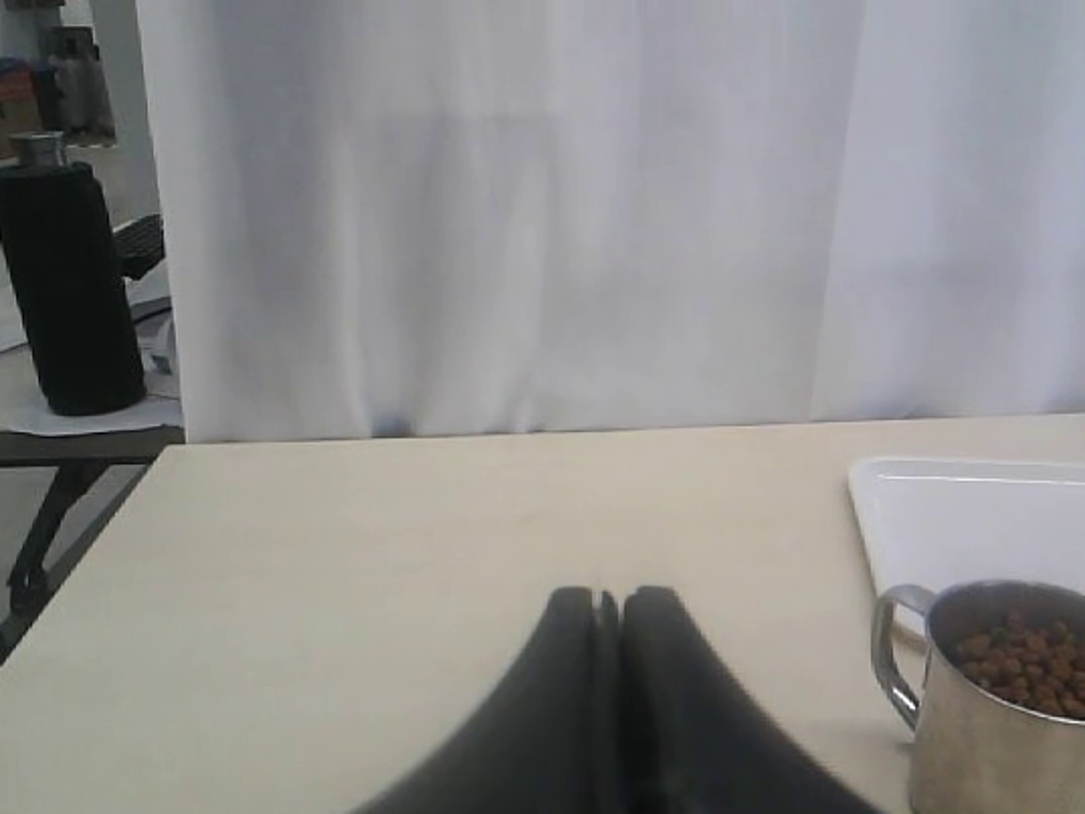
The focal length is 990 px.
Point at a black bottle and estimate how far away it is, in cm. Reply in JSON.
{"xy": [65, 283], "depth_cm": 70.8}
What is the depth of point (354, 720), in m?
0.431
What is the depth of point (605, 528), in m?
0.582
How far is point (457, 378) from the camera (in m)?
0.684
